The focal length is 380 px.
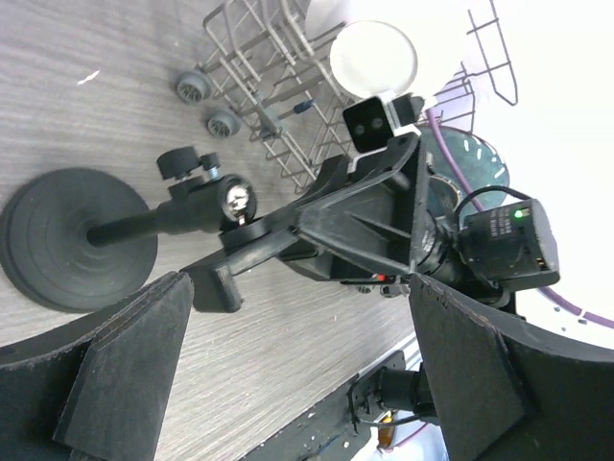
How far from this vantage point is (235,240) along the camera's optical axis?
0.187 meters

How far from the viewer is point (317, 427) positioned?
49.0cm

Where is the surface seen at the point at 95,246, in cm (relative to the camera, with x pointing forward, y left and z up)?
(28.3, 16.1, -1.0)

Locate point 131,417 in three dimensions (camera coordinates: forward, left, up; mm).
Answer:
(96, 45, -48)

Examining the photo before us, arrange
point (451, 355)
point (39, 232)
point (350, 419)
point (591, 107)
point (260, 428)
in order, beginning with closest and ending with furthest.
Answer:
point (451, 355)
point (39, 232)
point (260, 428)
point (350, 419)
point (591, 107)

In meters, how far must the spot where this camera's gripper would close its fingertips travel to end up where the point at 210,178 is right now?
0.079

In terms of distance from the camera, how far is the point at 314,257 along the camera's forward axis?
0.240 m

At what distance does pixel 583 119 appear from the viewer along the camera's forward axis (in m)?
0.696

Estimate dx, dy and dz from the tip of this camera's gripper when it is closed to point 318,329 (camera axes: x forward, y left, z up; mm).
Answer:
(373, -19, -117)

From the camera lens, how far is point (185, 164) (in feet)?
0.642

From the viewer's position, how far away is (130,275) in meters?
0.305

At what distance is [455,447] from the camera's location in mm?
105

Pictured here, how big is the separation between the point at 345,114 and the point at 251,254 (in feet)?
0.587

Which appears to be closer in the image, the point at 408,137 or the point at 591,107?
the point at 408,137

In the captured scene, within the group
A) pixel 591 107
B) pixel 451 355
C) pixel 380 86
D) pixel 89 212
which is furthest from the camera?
pixel 591 107

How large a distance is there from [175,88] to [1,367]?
0.377 metres

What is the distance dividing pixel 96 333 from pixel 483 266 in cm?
27.3

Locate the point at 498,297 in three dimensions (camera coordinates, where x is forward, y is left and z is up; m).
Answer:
(0.311, -0.158, -0.054)

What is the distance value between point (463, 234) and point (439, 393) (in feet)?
0.670

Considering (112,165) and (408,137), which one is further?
(112,165)

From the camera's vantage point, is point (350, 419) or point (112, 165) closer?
point (112, 165)

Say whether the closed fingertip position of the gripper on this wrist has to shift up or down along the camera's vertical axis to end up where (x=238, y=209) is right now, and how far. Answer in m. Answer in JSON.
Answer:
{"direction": "up", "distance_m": 0.030}

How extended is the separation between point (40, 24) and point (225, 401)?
367mm

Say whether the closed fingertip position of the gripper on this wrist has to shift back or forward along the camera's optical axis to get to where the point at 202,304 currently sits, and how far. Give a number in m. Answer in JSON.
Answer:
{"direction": "forward", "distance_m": 0.031}

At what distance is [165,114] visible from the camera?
369 millimetres

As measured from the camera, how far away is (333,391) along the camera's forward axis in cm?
53.0

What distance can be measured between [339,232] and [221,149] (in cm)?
25.5
